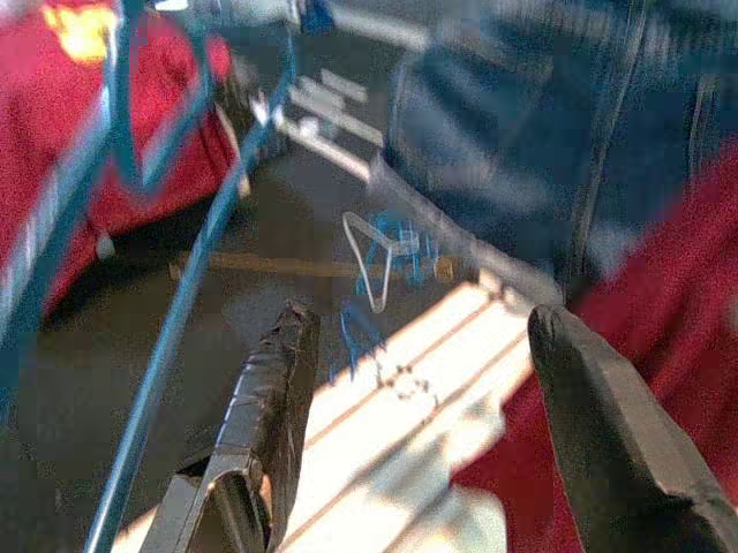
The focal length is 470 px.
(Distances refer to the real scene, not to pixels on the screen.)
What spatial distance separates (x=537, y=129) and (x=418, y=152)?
9.8 cm

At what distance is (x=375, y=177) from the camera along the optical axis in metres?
0.435

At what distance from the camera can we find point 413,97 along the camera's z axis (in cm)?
38.4

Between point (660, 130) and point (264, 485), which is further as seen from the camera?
point (660, 130)

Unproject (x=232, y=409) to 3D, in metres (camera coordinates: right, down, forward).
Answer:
(-0.022, 0.021, 0.071)

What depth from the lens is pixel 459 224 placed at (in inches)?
16.36

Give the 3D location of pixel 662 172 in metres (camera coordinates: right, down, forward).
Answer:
(0.235, -0.084, 0.374)

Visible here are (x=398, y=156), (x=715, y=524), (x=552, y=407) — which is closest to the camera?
(x=715, y=524)

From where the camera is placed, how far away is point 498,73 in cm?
35.6

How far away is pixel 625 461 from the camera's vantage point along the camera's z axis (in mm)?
67

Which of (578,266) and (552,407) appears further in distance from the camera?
(578,266)

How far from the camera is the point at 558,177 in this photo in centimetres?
38.2

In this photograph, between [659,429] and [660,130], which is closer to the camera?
[659,429]

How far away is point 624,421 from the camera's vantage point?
7.1 centimetres

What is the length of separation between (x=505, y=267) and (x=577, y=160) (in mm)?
109

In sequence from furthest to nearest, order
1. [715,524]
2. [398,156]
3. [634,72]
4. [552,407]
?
1. [398,156]
2. [634,72]
3. [552,407]
4. [715,524]

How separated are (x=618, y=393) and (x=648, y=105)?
34.9 cm

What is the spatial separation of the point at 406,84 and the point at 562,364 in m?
0.344

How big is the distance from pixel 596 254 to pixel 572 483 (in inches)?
14.58

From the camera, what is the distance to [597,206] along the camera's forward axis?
0.390 metres

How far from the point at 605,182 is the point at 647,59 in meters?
0.094

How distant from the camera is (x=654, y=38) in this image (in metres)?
0.320

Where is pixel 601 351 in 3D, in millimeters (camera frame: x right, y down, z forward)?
(40, 14, 82)
